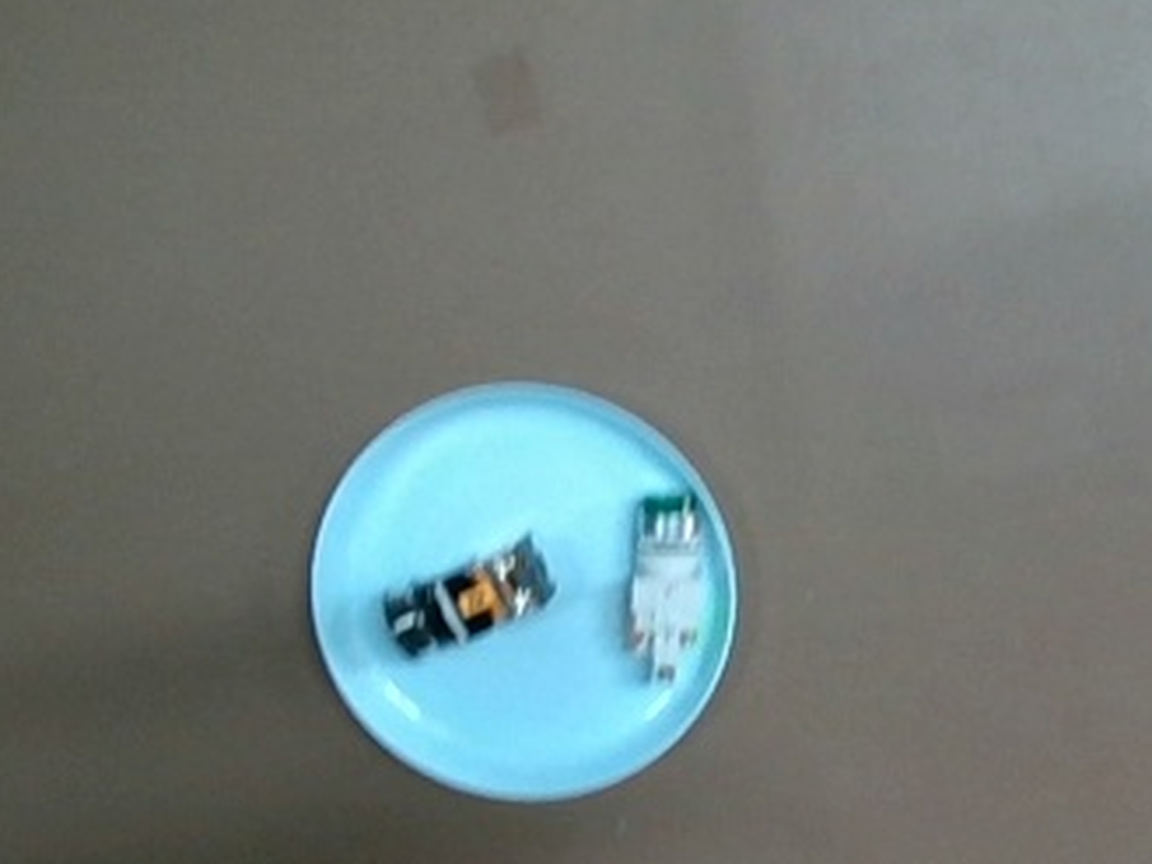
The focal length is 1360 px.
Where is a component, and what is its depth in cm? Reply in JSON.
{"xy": [456, 606], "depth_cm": 58.1}
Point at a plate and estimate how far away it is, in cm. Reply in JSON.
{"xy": [533, 711], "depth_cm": 61.9}
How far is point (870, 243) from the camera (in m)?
0.586
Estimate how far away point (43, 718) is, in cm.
61.4
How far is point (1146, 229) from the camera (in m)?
0.589
